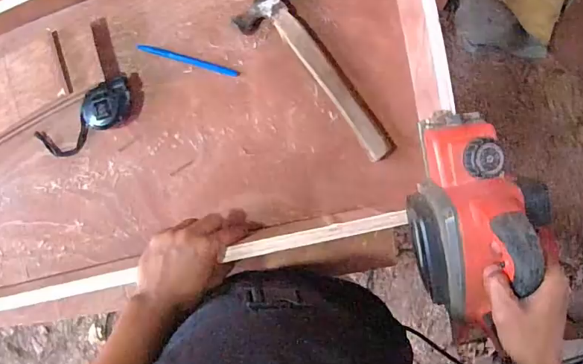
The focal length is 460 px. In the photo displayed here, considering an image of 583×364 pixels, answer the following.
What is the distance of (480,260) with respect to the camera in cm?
42.5

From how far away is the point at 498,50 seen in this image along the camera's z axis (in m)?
1.432

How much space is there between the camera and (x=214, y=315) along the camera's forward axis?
1.314 ft

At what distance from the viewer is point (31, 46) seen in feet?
1.656

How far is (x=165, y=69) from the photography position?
1.863ft

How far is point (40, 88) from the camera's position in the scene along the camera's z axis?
506 mm

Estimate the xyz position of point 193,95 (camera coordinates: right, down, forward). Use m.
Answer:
(-0.126, -0.113, 0.574)

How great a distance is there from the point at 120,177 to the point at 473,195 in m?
0.435

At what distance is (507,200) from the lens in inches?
16.56

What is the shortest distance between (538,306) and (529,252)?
5.0 centimetres

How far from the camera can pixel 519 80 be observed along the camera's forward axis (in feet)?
4.844

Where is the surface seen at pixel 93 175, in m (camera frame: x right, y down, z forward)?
(-0.267, -0.017, 0.579)

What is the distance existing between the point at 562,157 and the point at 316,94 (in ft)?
4.681

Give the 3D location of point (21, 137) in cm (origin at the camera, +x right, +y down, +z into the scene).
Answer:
(-37.8, -7.6, 56.1)

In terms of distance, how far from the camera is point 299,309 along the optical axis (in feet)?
1.314
